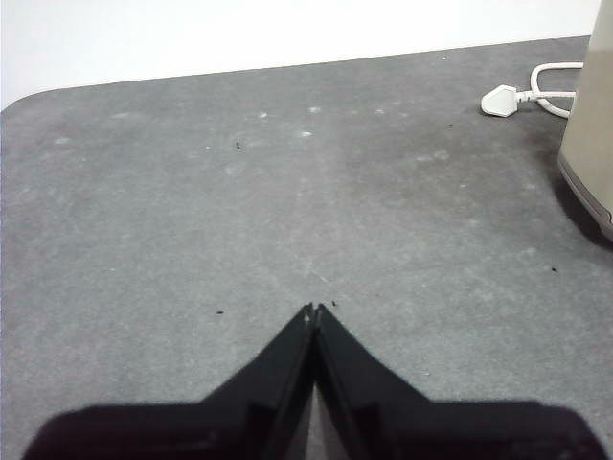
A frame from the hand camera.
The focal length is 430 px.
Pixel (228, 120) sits 52 centimeters from the camera.
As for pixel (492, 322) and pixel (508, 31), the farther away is pixel (508, 31).
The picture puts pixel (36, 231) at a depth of 36 centimeters.
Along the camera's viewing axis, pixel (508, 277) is 28 centimeters out.
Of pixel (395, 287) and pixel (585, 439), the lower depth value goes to pixel (585, 439).
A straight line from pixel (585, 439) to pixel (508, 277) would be 25 centimeters long.
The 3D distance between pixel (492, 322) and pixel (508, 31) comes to 60 centimeters.
